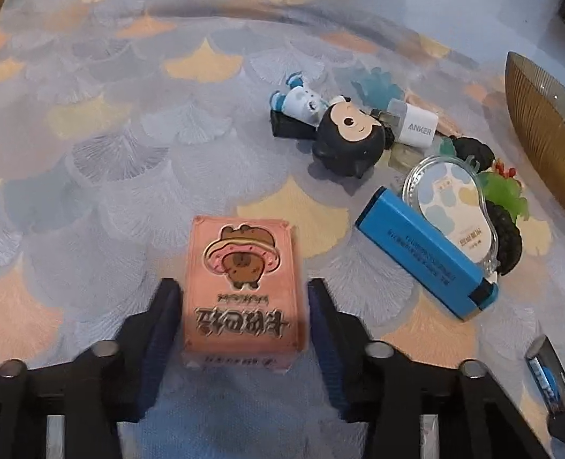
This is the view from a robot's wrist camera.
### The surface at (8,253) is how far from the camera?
0.113 m

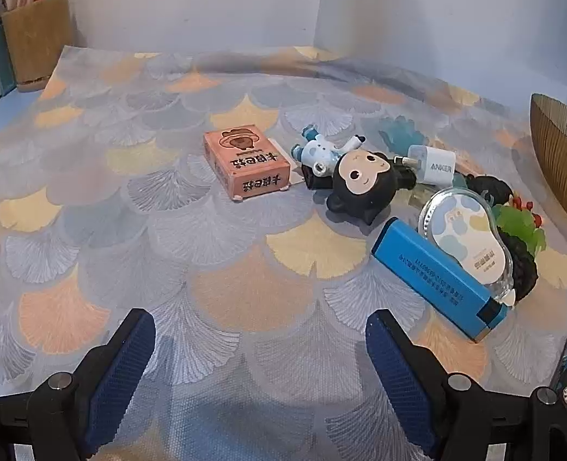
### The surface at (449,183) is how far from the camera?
0.222 m

